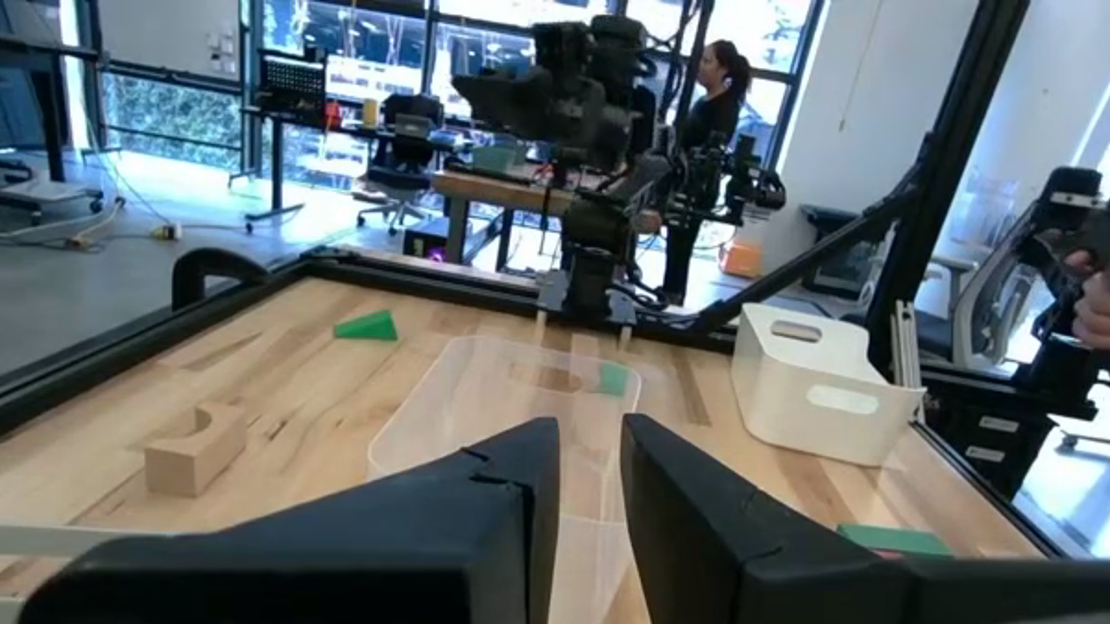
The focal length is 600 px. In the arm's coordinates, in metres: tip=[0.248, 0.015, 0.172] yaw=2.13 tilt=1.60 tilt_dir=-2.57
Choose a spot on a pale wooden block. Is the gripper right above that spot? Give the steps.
Pale wooden block: pixel (189, 460)
Spot straight below the gripper: below the picture
Error right in the picture ≈ -0.187 m
Error up in the picture ≈ 0.207 m
Picture right, in the arm's axes = (cos(yaw), sin(yaw)) = (cos(2.13), sin(2.13)) = (-0.531, 0.848)
Picture up, in the arm's axes = (-sin(yaw), cos(yaw)) = (-0.848, -0.531)
Move = error right · picture right + error up · picture up = -0.187 · (-0.531, 0.848) + 0.207 · (-0.848, -0.531) = (-0.076, -0.268) m
New position = tip + move = (0.248, 0.015) + (-0.076, -0.268) = (0.172, -0.253) m
Distance to move = √((-0.076)² + (-0.268)²) = 0.279 m
Lined up (within 0.02 m)? 0.279 ≥ 0.02, so no
